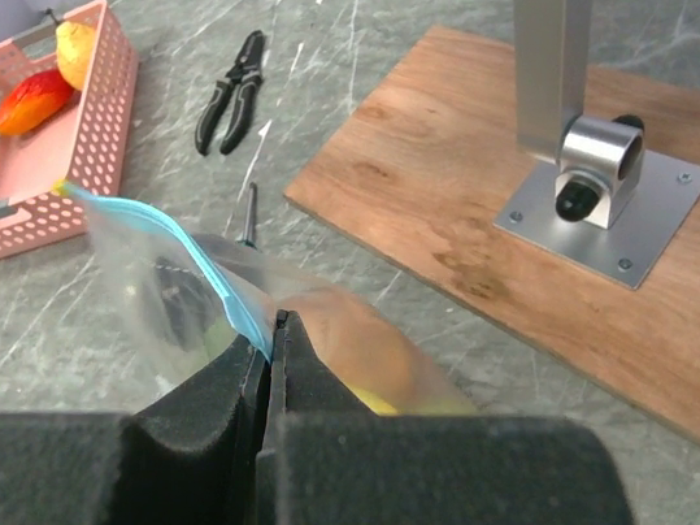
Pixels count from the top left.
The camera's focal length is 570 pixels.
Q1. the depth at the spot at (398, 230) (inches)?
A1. roughly 17.0 in

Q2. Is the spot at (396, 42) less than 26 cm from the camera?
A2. no

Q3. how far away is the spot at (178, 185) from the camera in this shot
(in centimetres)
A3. roughly 55.0 cm

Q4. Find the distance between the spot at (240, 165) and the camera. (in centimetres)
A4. roughly 53.7 cm

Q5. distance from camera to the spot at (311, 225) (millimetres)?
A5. roughly 475 mm

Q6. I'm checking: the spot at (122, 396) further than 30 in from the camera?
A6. no

